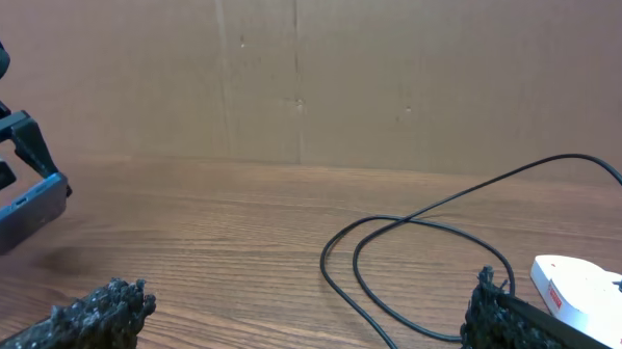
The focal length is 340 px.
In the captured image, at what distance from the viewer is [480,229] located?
0.44 metres

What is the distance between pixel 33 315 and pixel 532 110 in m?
0.70

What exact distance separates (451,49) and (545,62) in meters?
0.14

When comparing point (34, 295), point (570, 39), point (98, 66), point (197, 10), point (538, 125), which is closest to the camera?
point (34, 295)

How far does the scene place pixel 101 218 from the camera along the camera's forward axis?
49.7 centimetres

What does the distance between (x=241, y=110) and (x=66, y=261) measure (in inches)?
14.57

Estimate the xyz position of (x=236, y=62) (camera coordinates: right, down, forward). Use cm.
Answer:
(-13.5, -20.3, 61.1)

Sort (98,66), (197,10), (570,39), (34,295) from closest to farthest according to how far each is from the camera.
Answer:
(34,295)
(570,39)
(197,10)
(98,66)

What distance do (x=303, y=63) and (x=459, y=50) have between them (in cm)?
25.2

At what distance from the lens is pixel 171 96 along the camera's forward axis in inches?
26.19

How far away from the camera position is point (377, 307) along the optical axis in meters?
0.33

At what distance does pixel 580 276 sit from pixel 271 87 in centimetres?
50.8

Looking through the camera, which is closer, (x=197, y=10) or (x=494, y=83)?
(x=494, y=83)

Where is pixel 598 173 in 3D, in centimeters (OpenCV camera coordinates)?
(47.0, -0.1, 55.1)

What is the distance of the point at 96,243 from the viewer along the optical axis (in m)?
0.44

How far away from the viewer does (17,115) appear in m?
0.31

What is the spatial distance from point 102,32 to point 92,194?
0.32m

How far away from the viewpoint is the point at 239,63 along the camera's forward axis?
610 millimetres

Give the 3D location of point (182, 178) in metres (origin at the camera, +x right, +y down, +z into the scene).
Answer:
(-0.237, 0.007, 0.619)

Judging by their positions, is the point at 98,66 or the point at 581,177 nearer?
the point at 581,177

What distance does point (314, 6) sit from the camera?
0.55m

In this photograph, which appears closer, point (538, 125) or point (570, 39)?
point (570, 39)

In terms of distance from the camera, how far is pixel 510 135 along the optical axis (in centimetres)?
55.8
